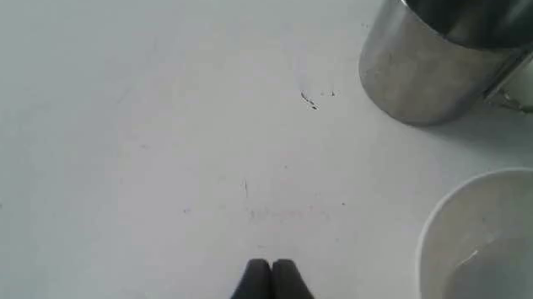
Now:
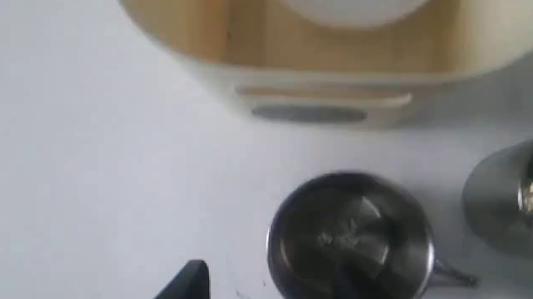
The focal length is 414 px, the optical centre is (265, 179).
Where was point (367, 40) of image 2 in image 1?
out of view
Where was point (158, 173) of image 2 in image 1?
out of view
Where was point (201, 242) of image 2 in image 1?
[273, 38]
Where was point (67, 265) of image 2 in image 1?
[126, 19]
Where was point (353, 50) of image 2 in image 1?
out of view
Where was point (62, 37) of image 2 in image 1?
out of view
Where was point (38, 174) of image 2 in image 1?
out of view
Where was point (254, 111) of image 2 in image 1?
out of view
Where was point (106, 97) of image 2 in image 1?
out of view
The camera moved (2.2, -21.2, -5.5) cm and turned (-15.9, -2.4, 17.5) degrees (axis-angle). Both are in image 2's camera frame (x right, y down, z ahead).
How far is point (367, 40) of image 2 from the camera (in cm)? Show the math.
In image 1: out of view, so can't triangulate
Depth ≈ 31.4 cm
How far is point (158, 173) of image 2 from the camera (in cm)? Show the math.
In image 1: out of view, so can't triangulate
Depth ≈ 30.9 cm
